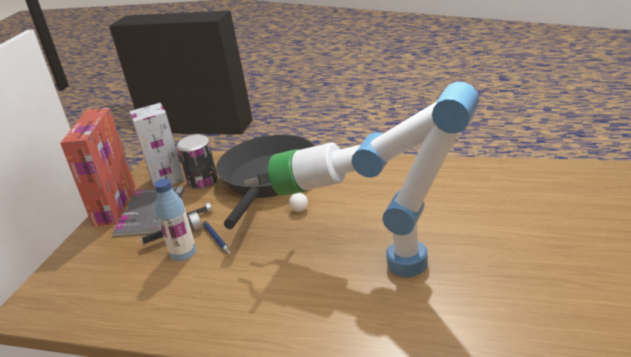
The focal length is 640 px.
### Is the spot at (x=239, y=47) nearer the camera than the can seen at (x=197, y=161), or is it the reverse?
can seen at (x=197, y=161)

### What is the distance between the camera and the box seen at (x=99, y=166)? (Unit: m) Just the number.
1.35

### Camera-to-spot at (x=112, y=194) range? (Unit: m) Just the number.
1.40

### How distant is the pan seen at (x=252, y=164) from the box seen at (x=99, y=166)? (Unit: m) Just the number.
0.36

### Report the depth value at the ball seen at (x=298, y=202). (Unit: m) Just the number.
1.33

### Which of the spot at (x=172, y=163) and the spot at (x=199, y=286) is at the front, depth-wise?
spot at (x=199, y=286)

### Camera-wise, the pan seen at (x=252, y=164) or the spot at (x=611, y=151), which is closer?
pan seen at (x=252, y=164)

